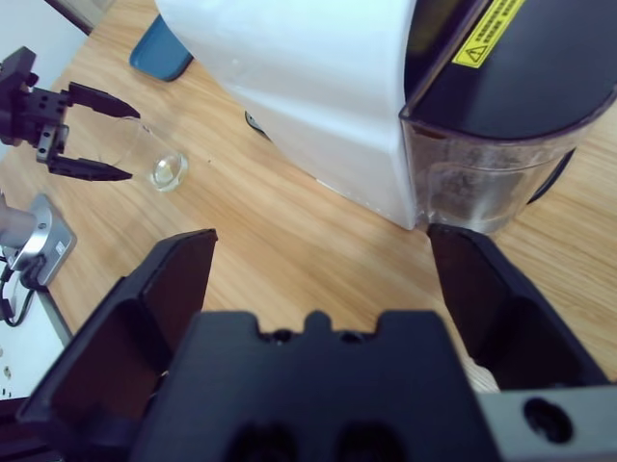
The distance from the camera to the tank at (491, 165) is 12.8 cm.
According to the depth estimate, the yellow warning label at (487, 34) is 12.4 cm from the camera.
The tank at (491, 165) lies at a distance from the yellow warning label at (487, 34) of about 5.7 cm.
